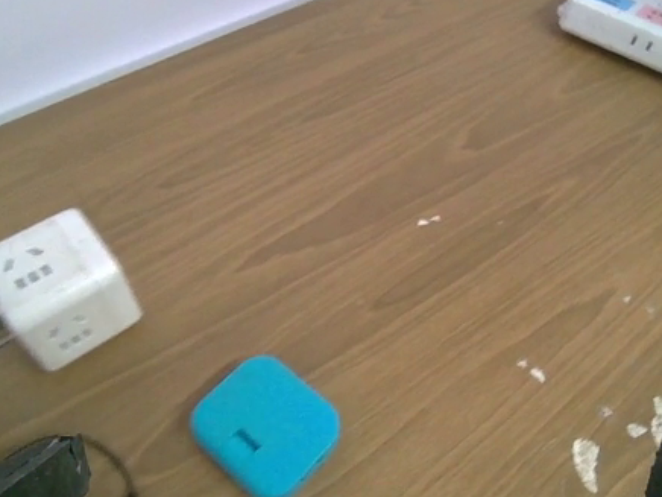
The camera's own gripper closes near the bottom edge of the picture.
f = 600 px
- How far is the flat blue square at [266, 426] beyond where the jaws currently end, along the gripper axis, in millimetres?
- About 161 mm.
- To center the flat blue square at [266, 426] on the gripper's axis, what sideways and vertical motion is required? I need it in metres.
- You'd move 0.047 m to the left and 0.130 m down.
